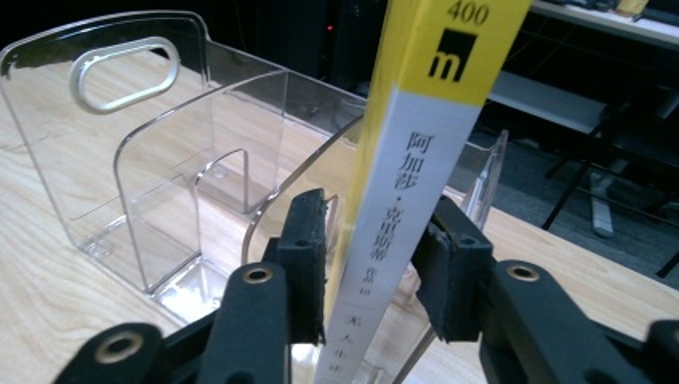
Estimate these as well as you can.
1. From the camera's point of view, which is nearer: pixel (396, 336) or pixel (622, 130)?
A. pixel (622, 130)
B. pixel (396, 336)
B
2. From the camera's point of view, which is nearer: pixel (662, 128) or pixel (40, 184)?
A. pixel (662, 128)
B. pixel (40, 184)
B
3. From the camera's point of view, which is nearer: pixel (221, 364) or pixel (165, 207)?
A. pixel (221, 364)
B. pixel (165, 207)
A
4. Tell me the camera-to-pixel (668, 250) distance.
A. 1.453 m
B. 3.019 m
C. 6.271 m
A
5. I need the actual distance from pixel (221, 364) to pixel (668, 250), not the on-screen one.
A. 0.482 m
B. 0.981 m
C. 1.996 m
C
